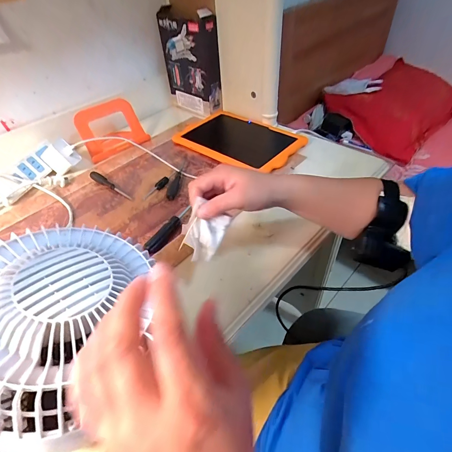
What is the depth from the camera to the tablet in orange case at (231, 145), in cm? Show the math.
Edge pixels: (172, 137), (307, 142)
Physical span parallel to the image plane ≈ 31.2 cm
Span in pixels = √((307 − 172)² + (142 − 137)²) = 135 px
Focal length ≈ 290 px
Distance from the camera = focal length × physical span / span in pixels = 290 × 31.2 / 135 = 67.0 cm
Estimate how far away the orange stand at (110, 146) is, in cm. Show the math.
Edge pixels: (81, 138), (136, 115)
Physical span parallel to the image plane ≈ 13.4 cm
Span in pixels = √((136 − 81)² + (138 − 115)²) = 60 px
Distance from the camera = focal length × physical span / span in pixels = 290 × 13.4 / 60 = 64.8 cm
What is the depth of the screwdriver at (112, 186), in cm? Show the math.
Edge pixels: (90, 172), (131, 199)
Physical span parallel to the image plane ≈ 9.5 cm
Span in pixels = √((131 − 90)² + (199 − 172)²) = 49 px
Distance from the camera = focal length × physical span / span in pixels = 290 × 9.5 / 49 = 56.2 cm
